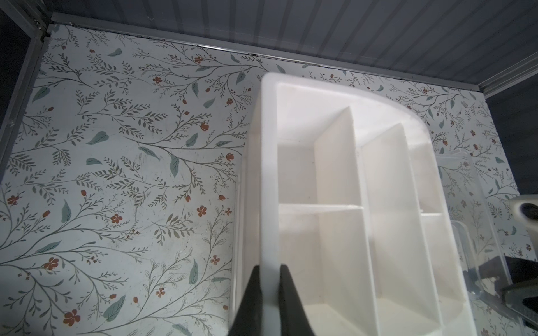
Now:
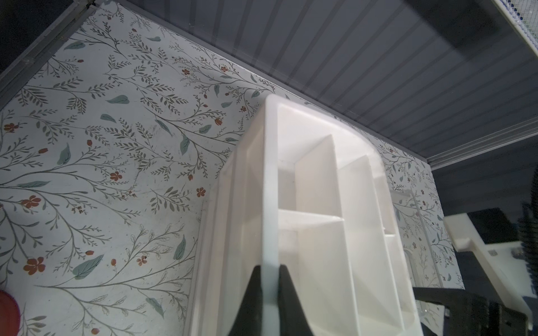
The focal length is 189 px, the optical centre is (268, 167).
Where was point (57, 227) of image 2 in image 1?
[79, 280]
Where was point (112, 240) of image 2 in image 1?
[129, 280]
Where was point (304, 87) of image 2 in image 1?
[299, 46]
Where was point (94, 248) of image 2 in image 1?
[115, 291]
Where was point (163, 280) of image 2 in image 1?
[184, 306]
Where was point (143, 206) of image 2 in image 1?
[148, 241]
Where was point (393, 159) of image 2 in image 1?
[429, 102]
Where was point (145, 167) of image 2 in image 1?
[141, 202]
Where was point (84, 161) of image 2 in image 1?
[84, 212]
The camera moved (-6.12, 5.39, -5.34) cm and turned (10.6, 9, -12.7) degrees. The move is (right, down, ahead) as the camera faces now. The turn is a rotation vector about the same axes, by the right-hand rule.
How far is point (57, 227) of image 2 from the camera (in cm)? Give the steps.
Match in image 1: (79, 280)
Lens distortion: small, but non-square pixels can throw off triangulation
Depth ≈ 25.0 cm
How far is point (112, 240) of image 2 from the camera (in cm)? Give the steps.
Match in image 1: (129, 280)
Lens distortion: small, but non-square pixels can throw off triangulation
Depth ≈ 26.9 cm
